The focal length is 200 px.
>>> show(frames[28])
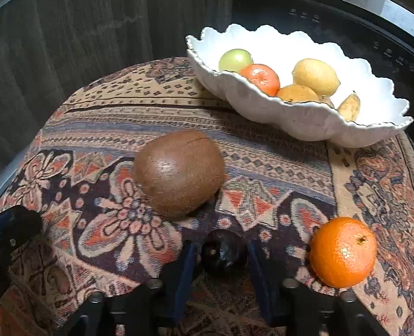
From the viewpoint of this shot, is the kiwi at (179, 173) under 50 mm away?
Nope
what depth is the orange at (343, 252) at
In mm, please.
84 mm
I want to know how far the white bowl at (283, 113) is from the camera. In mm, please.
134 mm
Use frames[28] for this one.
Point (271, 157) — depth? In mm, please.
172 mm
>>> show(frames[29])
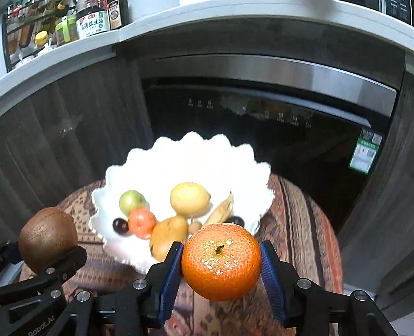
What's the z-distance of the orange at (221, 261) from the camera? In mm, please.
90 mm
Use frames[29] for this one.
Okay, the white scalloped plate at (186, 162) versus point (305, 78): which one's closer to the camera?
Point (305, 78)
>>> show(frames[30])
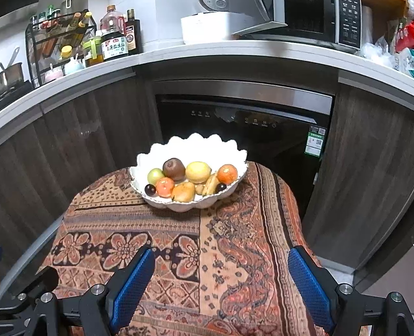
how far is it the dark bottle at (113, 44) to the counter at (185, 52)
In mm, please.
319 mm
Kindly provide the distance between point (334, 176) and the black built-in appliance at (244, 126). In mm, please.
303 mm
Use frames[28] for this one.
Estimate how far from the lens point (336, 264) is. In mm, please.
84 mm
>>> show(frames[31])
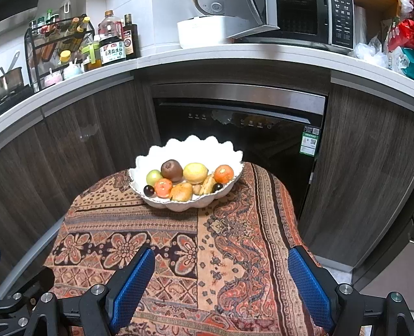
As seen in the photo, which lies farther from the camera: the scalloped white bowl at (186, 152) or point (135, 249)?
The scalloped white bowl at (186, 152)
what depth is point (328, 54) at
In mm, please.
329 mm
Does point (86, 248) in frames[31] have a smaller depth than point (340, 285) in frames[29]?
Nope
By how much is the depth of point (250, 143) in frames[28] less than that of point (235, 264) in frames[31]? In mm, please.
133 mm
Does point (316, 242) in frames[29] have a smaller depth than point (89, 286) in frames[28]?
Nope
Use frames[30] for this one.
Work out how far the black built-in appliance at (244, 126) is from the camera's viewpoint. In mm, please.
581 mm
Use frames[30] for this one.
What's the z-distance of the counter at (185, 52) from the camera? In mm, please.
513 mm
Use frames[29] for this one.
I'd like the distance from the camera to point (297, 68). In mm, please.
281 mm
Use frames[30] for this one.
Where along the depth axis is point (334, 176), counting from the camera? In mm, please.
488 mm
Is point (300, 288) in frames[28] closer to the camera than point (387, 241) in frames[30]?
Yep
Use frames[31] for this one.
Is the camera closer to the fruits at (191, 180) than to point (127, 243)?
Nope
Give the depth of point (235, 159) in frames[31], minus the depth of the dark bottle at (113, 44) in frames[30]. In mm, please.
-77 mm
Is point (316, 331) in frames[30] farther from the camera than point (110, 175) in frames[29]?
Nope
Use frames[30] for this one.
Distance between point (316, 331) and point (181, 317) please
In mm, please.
211 mm
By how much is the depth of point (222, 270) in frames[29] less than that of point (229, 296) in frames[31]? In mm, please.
178 mm
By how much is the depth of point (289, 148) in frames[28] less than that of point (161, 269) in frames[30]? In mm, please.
136 mm
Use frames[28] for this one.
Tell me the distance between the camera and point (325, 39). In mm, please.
301 mm
